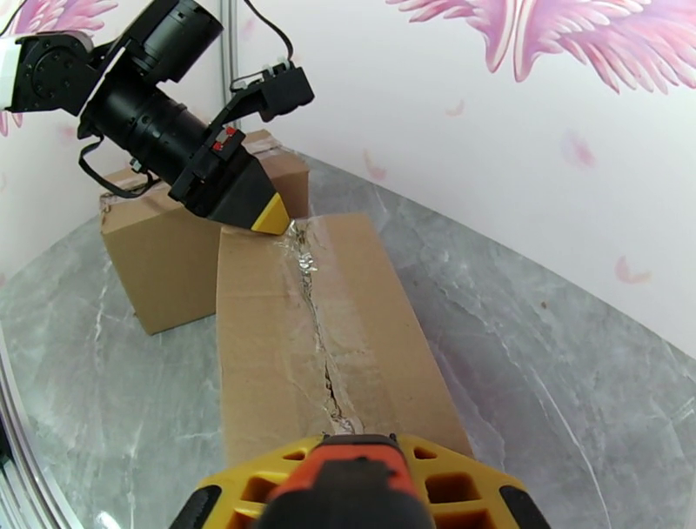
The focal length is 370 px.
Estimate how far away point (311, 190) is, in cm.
64.8
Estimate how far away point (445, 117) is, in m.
0.525
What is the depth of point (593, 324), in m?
0.458
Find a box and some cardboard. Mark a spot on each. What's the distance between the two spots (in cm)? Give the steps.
Box: at (163, 249), depth ≈ 33.4 cm
Cardboard: at (322, 344), depth ≈ 21.0 cm
Offset across the image ≈ 18.7 cm
Depth offset = 33.4 - 21.0 = 12.4 cm
Straight-line distance = sqrt(offset across the image^2 + depth offset^2) = sqrt(18.7^2 + 12.4^2) = 22.4 cm
